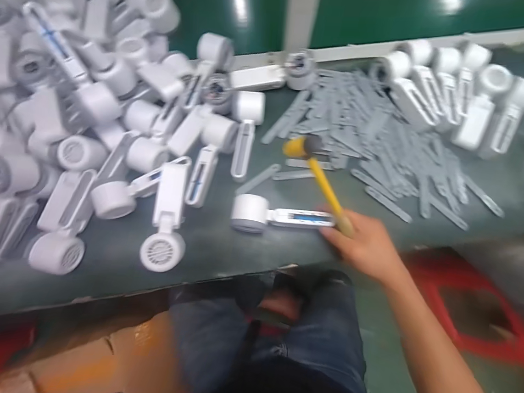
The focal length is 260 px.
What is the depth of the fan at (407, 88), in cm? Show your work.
Opposite edges: (389, 53), (426, 130)
Physical size: about 16.7 cm
Apparent size = sqrt((426 - 389)^2 + (130 - 53)^2) = 85 px
Depth = focal length * physical size / apparent size = 260 * 16.7 / 85 = 51.1 cm
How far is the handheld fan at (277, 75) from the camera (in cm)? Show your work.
Opposite edges: (230, 86), (315, 66)
Physical size: about 17.2 cm
Apparent size = sqrt((315 - 230)^2 + (86 - 66)^2) = 87 px
Depth = focal length * physical size / apparent size = 260 * 17.2 / 87 = 51.4 cm
